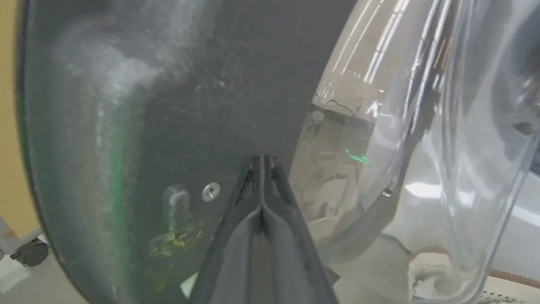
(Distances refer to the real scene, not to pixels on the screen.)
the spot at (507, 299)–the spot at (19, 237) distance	0.977 m.
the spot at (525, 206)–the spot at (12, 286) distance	1.093 m.
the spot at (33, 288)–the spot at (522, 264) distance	1.044 m.
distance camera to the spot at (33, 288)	0.599 m.
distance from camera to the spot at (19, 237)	0.554 m.
